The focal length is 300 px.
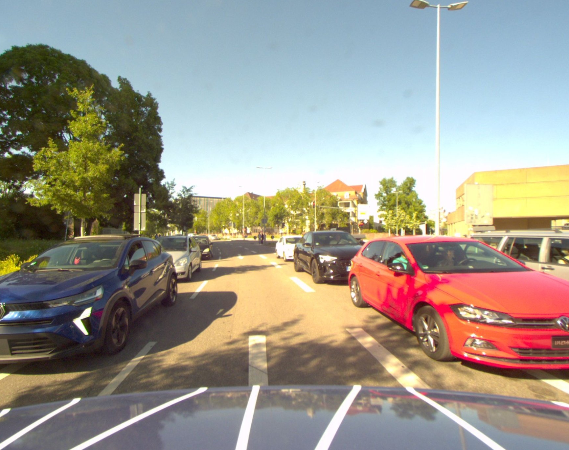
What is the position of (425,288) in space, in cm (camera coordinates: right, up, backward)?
(170, -79, -386)

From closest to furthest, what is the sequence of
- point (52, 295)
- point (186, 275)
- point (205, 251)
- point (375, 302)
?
point (52, 295) < point (375, 302) < point (186, 275) < point (205, 251)

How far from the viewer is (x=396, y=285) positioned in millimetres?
4428

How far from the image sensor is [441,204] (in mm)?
14740

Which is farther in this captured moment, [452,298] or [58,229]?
[58,229]

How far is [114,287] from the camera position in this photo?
3915mm

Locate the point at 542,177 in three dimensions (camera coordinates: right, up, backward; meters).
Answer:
(23.81, 4.31, -30.78)

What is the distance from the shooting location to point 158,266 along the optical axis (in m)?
5.79

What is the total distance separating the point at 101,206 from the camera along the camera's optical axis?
30.5ft

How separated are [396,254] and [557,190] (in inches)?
1364

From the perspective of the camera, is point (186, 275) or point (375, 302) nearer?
point (375, 302)

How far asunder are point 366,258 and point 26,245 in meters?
22.1

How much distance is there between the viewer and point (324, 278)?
8.55 metres

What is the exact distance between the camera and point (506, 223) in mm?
34618

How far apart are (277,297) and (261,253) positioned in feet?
57.8

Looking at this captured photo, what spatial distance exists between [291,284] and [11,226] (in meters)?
31.7

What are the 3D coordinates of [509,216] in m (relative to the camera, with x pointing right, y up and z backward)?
(21.57, 0.76, -31.53)

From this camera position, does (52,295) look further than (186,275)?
No

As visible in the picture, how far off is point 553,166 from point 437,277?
34.3 metres

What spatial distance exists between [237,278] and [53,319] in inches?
329

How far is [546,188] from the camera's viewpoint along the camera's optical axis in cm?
3065

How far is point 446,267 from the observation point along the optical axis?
5.08 meters

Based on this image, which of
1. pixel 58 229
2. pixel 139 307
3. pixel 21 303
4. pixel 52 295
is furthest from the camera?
pixel 58 229
